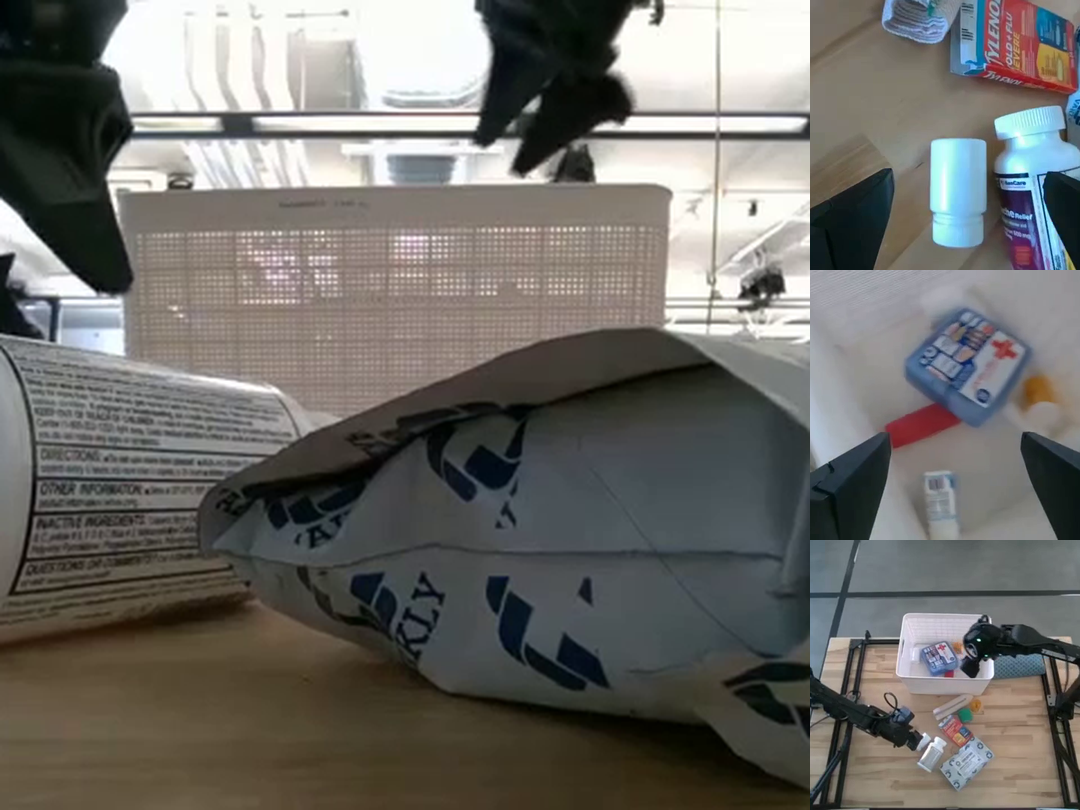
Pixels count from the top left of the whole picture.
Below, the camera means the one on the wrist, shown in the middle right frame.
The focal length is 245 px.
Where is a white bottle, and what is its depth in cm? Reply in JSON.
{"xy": [940, 494], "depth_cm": 30.2}
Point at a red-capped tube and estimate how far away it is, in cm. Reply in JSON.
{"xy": [919, 423], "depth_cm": 35.3}
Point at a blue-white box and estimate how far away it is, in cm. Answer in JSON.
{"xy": [968, 364], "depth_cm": 33.6}
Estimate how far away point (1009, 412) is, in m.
0.377
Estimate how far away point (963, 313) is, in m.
0.380
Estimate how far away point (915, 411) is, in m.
0.364
